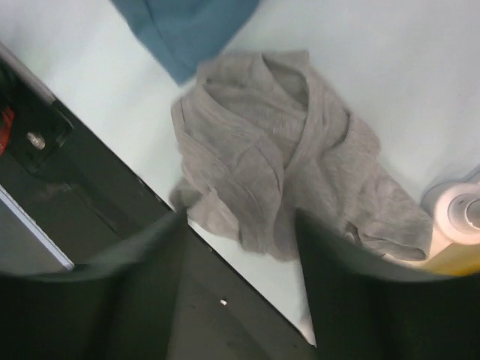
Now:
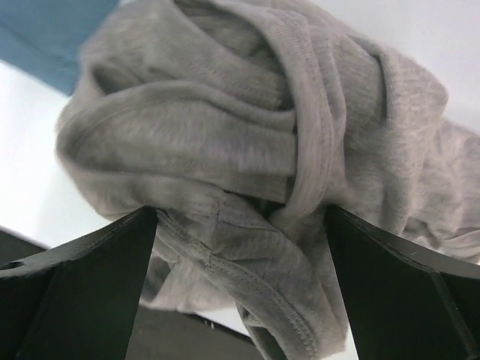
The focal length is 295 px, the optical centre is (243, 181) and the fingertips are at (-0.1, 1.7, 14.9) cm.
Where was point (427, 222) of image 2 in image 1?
[357, 227]
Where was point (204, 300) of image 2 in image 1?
[214, 225]
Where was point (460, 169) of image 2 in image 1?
[386, 205]
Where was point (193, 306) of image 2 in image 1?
[207, 226]
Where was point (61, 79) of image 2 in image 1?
[178, 74]
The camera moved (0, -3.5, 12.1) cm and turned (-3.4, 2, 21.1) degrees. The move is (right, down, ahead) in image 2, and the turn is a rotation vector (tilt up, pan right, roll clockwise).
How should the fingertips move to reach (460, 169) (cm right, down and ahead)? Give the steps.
In image 1: (386, 205)
Lens distortion: small
Without the rotation = (386, 205) rotated by (3.4, -2, -21.1) degrees = (370, 137)
Shift in x = 370 - 460 = -90 px
Pixels from centre = 370 - 243 = 127 px
Depth = (focal length * move right - pixels from centre * move ahead) / shift = (295 * 0 - 127 * 12.1) / (-90) = (0 - 1536.7) / (-90) = -1536.7 / (-90) = 17.1 cm
Right of the camera ≈ 12.8 cm
Down from the camera ≈ -0.7 cm
From the fingertips = (right, down, depth) - fingertips = (12.8, -0.7, 17.1) - (-0.1, 1.7, 14.9) = (12.9, -2.4, 2.2) cm
Between the fingers? no
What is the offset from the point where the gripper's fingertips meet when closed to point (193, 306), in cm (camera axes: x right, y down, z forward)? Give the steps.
In image 1: (207, 226)
Lens distortion: small
Without the rotation = (207, 226) rotated by (3.4, -2, -21.1) degrees = (212, 220)
Shift in y = 220 - 306 = -86 px
Pixels from centre = 220 - 181 = 39 px
Depth = (focal length * move down - pixels from centre * move ahead) / shift = (295 * (-3.5) - 39 * 12.1) / (-86) = (-1032.5 - 471.9) / (-86) = -1504.4 / (-86) = 17.5 cm
Right of the camera = (x - centre x) * depth / focal length = (193 - 243) * 17.5 / 295 = -3.0 cm
Down from the camera = (y - centre y) * depth / focal length = (306 - 181) * 17.5 / 295 = 7.4 cm
From the fingertips = (right, down, depth) - fingertips = (-3.0, 7.4, 17.5) - (-0.1, 1.7, 14.9) = (-2.9, 5.7, 2.6) cm
Between the fingers? no
